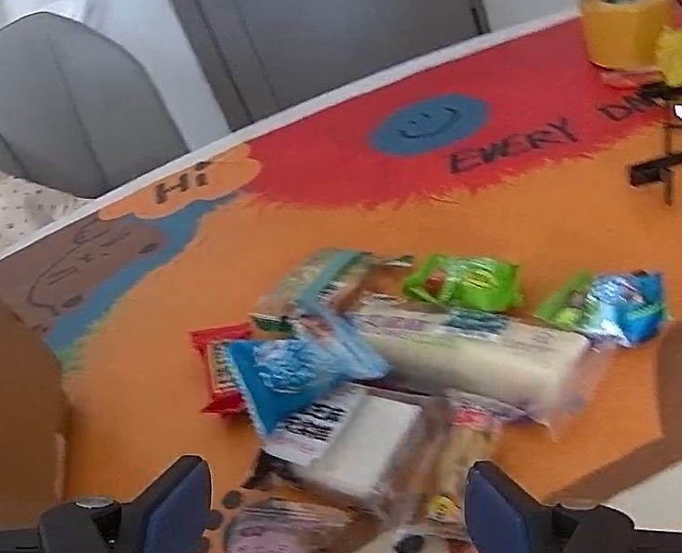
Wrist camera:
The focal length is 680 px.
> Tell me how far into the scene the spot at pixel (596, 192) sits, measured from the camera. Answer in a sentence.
The spot at pixel (596, 192) sits about 393 millimeters away.
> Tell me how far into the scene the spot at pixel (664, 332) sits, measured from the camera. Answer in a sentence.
The spot at pixel (664, 332) sits about 297 millimeters away.
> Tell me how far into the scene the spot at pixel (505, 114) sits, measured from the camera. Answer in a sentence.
The spot at pixel (505, 114) sits about 501 millimeters away.
